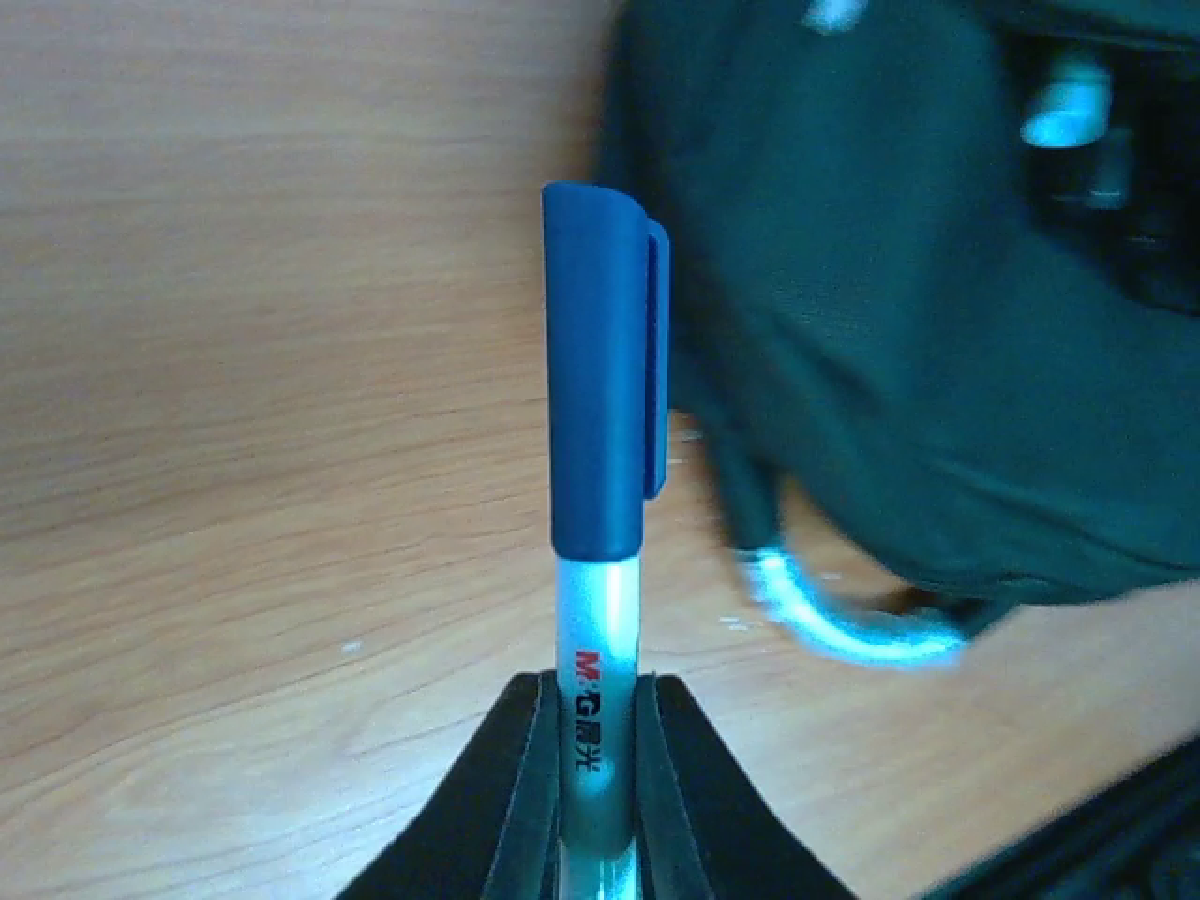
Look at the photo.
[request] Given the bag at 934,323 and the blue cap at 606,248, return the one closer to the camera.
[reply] the blue cap
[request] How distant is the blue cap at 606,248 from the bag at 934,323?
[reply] approximately 188 millimetres
